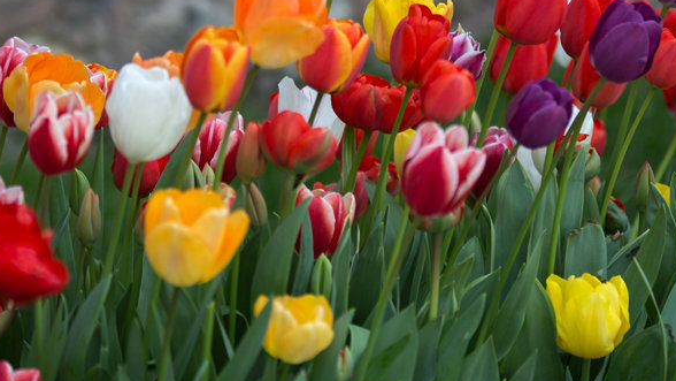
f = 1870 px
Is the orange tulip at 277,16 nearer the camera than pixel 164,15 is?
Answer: yes
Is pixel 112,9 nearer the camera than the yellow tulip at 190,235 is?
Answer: no
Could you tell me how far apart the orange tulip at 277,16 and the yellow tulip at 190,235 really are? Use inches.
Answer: Roughly 5.7in in a straight line.
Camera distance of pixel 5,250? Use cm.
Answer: The depth is 103.6cm.
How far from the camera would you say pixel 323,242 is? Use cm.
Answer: It's roughly 129.0cm from the lens.
